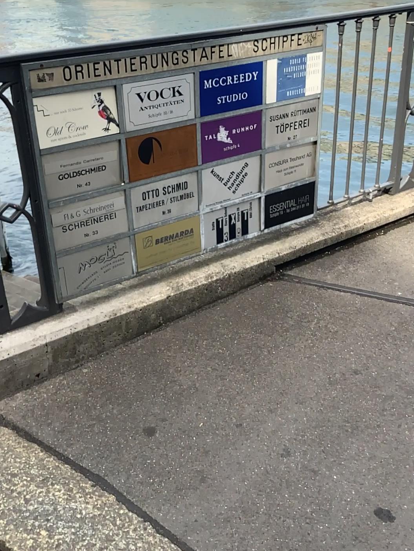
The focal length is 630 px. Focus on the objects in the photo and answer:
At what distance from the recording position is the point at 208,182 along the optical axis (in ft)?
8.85

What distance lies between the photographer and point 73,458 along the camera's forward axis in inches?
81.9

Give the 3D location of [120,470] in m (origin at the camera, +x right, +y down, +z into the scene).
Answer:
(-0.27, 0.62, 2.02)

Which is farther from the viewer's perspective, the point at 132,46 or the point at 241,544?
the point at 132,46

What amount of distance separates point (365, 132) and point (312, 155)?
41 centimetres

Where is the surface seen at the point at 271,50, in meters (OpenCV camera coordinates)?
(0.27, -0.96, 2.63)

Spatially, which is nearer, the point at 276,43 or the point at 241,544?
the point at 241,544

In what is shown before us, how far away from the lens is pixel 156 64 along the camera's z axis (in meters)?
2.34

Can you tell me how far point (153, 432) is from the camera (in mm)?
2169

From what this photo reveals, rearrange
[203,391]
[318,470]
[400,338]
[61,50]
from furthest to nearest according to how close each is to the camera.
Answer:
[400,338], [203,391], [61,50], [318,470]

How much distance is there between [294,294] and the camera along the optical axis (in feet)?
9.52

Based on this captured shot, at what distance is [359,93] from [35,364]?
6.59 ft

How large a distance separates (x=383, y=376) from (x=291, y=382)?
33 centimetres

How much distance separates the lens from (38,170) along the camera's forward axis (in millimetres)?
2214

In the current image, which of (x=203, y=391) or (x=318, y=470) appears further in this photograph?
(x=203, y=391)

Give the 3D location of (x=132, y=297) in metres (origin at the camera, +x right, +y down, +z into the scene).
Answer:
(-0.32, 0.09, 2.67)

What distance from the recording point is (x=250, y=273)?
295 centimetres

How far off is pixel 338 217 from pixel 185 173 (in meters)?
1.03

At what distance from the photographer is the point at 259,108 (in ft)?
8.85

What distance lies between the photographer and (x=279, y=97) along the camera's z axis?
274cm

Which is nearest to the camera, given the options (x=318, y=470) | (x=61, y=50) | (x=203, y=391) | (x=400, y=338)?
(x=318, y=470)

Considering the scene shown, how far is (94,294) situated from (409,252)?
161 centimetres

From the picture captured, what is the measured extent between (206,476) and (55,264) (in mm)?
945
